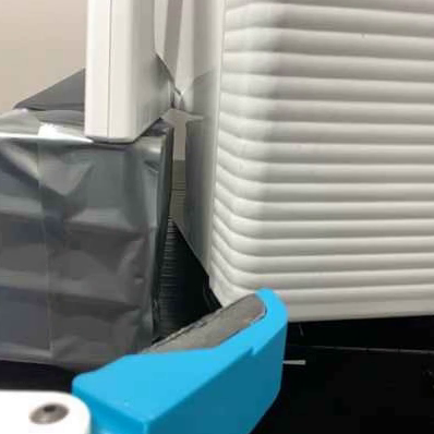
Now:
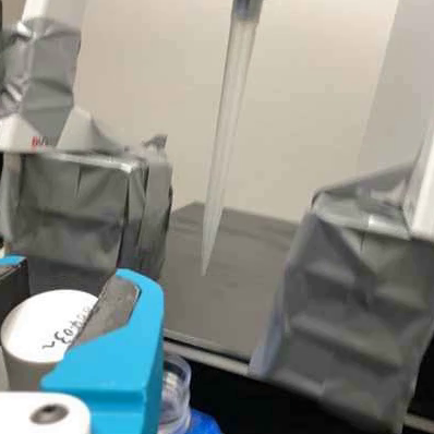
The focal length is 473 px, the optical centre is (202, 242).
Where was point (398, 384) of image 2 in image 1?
[131, 323]
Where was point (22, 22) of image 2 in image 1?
out of view
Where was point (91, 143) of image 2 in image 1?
out of view
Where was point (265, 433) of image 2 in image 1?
hidden
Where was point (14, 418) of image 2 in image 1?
on the gripper
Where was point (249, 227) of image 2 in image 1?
hidden
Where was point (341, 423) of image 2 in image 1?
hidden
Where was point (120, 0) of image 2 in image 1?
out of view
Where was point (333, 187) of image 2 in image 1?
[28, 96]
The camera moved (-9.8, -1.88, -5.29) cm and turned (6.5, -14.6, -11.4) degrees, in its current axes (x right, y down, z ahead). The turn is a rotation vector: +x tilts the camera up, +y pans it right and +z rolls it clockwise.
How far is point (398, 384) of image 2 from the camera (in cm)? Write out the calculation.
Same point in image 1: (131, 323)
Lens distortion: small
Without the rotation = (131, 323) rotated by (-6.5, 14.6, 11.4) degrees = (231, 374)
Shift in x = 231 - 398 = -167 px
Pixels from centre = 231 - 202 = 29 px
Depth = (focal length × move right - pixels from centre × move ahead) / shift = (473 × (-9.8) - 29 × (-5.29)) / (-167) = (-4635.4 - (-153.41)) / (-167) = -4481.99 / (-167) = 26.8 cm
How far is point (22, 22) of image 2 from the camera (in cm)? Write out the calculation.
Same point in image 1: out of view, so can't triangulate
Depth by eye ≈ 32.2 cm
